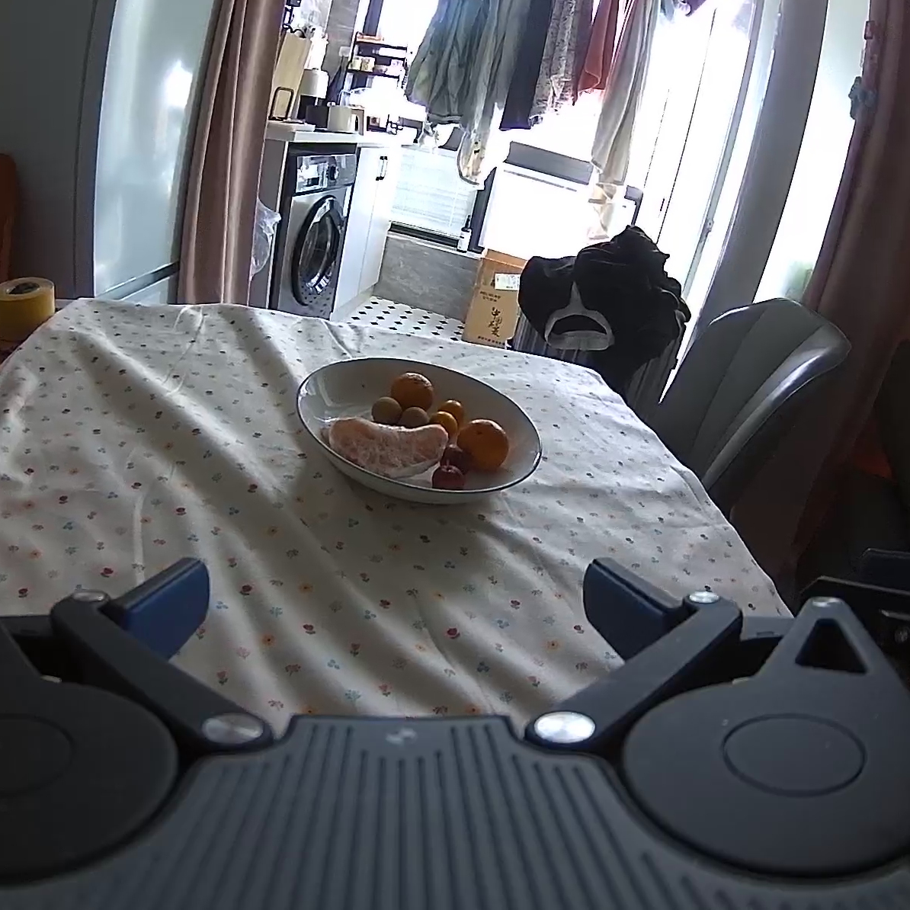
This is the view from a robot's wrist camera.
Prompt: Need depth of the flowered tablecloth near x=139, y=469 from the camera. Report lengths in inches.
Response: Around 15.3 in

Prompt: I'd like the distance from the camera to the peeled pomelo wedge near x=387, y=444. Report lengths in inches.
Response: Around 16.9 in

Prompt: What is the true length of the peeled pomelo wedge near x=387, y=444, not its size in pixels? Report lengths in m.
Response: Around 0.092 m

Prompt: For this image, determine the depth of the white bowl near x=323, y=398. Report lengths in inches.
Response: Around 19.0 in

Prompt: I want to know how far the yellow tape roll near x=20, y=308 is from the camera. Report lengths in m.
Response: Around 0.506 m

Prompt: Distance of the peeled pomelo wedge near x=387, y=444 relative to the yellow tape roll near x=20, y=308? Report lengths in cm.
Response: Around 43.3 cm

